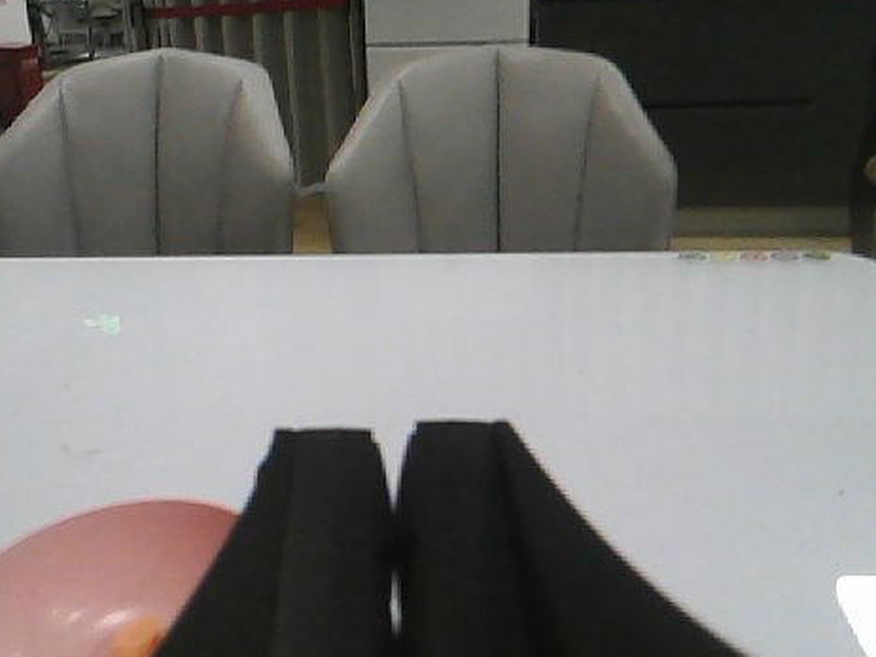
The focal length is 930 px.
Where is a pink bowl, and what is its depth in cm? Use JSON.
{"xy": [46, 606], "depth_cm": 41.0}
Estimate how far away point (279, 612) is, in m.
0.085
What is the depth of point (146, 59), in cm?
146.2
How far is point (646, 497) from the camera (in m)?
0.515
